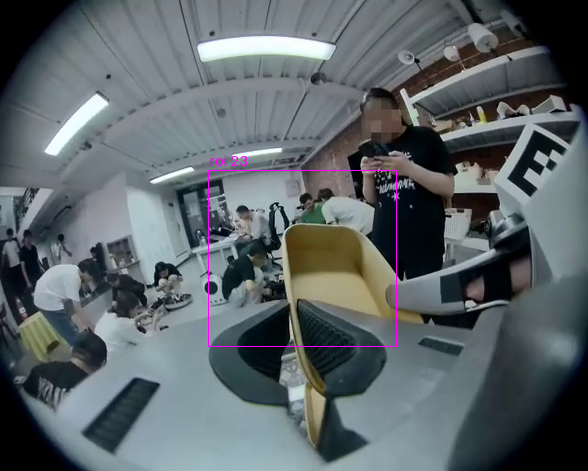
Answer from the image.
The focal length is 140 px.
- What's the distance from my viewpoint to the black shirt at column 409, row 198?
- 0.47 meters
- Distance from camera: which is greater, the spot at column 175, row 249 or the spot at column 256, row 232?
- The spot at column 175, row 249
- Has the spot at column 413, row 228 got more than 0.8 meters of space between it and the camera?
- No
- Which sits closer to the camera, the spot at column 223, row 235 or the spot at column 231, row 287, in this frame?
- The spot at column 231, row 287
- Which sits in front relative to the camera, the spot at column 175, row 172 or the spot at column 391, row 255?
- The spot at column 391, row 255
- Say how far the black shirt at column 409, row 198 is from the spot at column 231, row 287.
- 1.60 meters
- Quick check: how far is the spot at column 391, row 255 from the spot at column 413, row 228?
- 0.17 meters
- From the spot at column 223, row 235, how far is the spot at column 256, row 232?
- 0.65 meters
